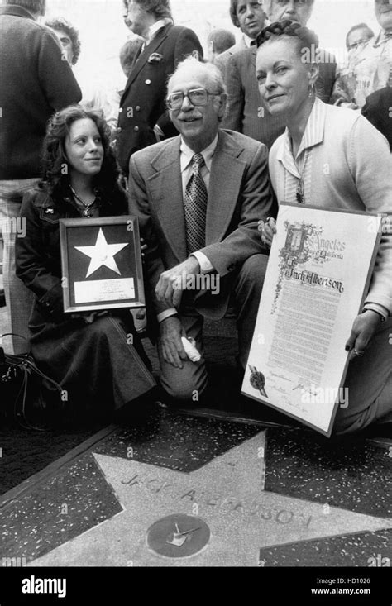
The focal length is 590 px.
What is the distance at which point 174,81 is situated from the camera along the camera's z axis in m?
2.63

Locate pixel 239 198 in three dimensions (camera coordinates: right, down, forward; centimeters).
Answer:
(20, -47, 266)

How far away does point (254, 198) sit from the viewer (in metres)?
2.62

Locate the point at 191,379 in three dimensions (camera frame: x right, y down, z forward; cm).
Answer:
(-2, 34, 259)

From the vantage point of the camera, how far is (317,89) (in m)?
2.52

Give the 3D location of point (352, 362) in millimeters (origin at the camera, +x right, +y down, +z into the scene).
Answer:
(611, 232, 2279)

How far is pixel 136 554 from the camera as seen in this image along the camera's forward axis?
167 centimetres

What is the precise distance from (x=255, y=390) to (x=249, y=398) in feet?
0.76

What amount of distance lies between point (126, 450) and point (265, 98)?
4.91 feet

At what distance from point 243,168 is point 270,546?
5.29 ft

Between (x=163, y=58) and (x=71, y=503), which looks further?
(x=163, y=58)

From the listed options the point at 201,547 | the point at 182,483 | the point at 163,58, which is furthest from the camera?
the point at 163,58

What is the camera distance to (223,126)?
3312mm

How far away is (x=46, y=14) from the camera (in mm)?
3547

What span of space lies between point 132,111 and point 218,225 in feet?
4.07

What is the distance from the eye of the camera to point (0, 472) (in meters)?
2.19

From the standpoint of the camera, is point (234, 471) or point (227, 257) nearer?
point (234, 471)

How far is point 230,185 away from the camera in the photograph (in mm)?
2641

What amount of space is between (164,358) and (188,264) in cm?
46

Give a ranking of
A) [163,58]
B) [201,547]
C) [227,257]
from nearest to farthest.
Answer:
[201,547], [227,257], [163,58]

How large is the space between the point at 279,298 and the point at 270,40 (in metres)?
1.03

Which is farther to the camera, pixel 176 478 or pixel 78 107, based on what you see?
pixel 78 107

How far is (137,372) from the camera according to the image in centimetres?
247
